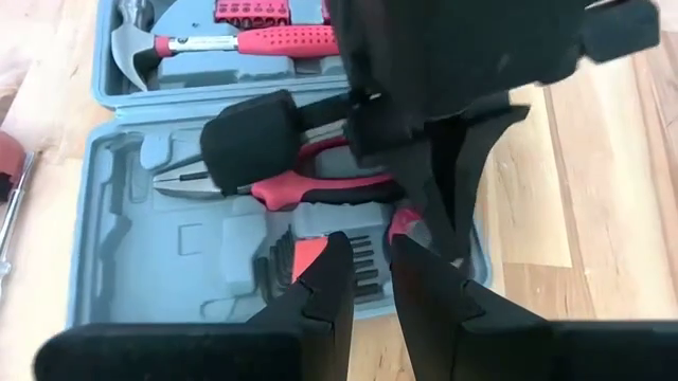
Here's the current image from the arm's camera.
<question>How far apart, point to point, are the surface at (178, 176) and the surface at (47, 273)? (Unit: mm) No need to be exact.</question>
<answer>86</answer>
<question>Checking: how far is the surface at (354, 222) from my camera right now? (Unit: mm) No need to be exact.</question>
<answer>183</answer>
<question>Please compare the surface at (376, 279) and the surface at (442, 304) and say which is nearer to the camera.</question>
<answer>surface at (442, 304)</answer>
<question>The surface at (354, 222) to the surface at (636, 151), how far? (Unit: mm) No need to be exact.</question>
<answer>211</answer>
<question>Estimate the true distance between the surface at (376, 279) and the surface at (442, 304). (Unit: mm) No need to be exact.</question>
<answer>114</answer>
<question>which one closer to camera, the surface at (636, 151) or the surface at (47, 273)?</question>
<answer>surface at (47, 273)</answer>
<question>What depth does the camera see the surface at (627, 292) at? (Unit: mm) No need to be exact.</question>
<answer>202</answer>
